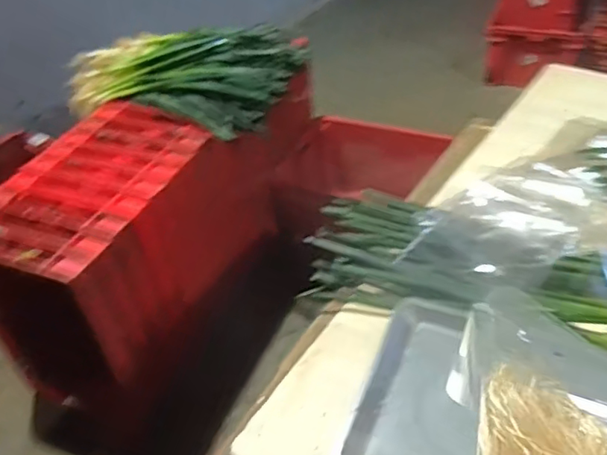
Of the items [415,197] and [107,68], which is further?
[107,68]

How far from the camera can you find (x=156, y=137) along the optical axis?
5.364ft

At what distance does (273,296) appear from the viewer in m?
1.780

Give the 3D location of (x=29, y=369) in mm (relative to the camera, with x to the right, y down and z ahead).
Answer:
(-804, 417, 1693)

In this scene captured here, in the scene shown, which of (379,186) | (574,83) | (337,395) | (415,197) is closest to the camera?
(337,395)

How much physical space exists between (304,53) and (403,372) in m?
1.300

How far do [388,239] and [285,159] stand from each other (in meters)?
1.083

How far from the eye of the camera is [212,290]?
1.652 metres

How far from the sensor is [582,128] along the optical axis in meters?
1.176

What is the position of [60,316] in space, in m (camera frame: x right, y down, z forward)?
(-0.670, 0.246, 1.594)

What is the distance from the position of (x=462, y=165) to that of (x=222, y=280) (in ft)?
2.707

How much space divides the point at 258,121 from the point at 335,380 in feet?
3.039

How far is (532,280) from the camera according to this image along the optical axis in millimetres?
767

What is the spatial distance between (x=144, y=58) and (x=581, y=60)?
1941 millimetres

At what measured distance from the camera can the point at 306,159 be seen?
202.3cm

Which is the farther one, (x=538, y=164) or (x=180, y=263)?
(x=180, y=263)

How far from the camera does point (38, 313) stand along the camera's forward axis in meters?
1.612

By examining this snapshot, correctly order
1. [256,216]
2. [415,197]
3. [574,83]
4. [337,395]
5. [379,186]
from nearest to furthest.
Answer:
[337,395] → [415,197] → [574,83] → [256,216] → [379,186]

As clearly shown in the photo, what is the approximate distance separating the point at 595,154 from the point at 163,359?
115.0cm

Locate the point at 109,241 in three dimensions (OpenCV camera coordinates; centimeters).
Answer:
(-43.0, 3.1, 127.7)

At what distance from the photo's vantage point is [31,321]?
1625mm

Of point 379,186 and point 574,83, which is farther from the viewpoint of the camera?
point 379,186

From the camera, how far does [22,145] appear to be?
2.192 metres
